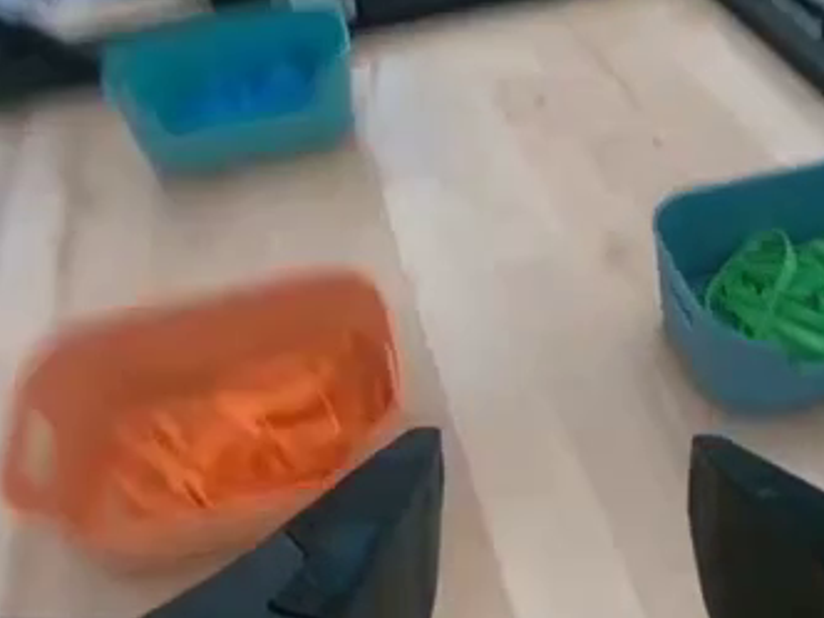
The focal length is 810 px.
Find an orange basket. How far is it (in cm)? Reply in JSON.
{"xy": [204, 408], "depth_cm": 35.7}
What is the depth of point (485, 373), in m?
0.39
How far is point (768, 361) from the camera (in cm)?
32.0
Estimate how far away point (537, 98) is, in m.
0.56
